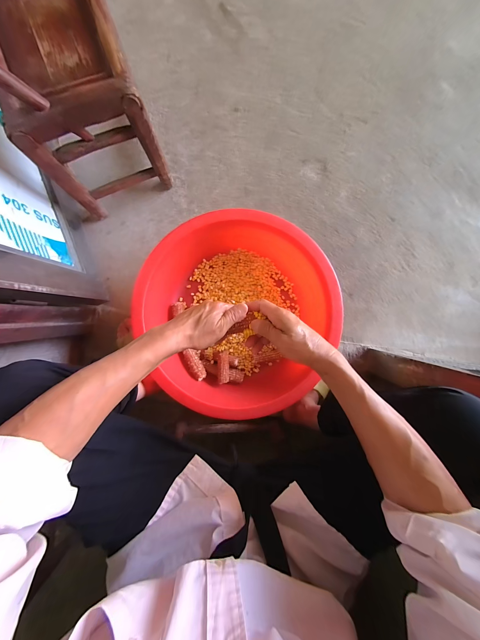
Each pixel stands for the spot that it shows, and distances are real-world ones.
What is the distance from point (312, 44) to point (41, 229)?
0.926 meters

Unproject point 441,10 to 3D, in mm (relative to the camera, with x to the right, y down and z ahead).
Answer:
(607, -929, 665)

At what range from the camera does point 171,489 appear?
377 mm

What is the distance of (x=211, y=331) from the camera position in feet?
1.073

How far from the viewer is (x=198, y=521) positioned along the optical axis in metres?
0.329

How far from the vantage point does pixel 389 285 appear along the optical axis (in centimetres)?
69.2

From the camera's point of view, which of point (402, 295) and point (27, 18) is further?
point (402, 295)

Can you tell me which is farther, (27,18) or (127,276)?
(127,276)

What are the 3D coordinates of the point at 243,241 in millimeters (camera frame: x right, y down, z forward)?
(11, -236, 665)

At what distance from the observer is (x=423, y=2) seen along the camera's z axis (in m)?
0.658

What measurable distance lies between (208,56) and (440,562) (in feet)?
3.832

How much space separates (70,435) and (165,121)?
0.863 metres

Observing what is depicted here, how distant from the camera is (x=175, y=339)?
307 millimetres

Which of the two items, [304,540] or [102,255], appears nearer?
[304,540]

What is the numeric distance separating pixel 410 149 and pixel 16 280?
108.7cm

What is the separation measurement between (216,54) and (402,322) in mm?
1011

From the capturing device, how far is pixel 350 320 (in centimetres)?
70.7

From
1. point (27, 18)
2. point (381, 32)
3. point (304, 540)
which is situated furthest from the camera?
point (381, 32)

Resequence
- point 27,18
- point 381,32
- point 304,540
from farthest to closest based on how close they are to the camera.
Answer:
point 381,32 > point 27,18 > point 304,540

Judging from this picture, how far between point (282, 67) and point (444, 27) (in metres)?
0.501

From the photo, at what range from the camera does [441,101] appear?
680 millimetres

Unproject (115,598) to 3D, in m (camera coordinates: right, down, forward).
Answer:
(-0.109, 0.243, 0.193)

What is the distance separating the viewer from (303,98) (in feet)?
2.225
